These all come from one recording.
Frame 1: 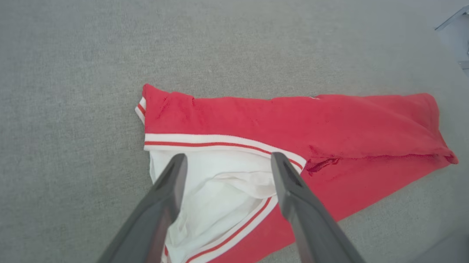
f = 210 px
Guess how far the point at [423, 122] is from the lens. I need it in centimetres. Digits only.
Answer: 31.9
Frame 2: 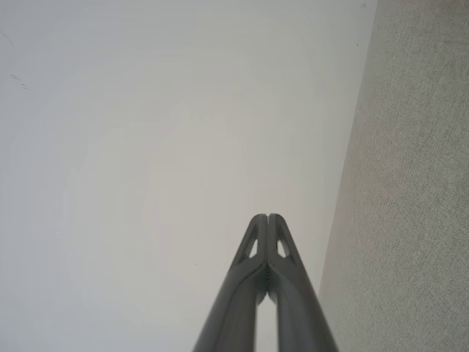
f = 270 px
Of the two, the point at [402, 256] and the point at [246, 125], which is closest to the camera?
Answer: point at [402, 256]
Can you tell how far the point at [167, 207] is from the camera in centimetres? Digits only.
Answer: 69.5
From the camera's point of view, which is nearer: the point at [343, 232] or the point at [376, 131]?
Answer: point at [376, 131]
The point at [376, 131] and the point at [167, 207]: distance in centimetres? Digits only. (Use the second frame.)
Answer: 53.6
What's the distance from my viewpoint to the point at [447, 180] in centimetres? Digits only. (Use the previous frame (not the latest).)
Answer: 33.1
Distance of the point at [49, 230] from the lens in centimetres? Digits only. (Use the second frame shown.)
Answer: 74.5
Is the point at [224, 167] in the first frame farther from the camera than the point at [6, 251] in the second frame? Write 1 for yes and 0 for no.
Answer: 0
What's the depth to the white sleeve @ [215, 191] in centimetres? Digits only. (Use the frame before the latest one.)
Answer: 21.0
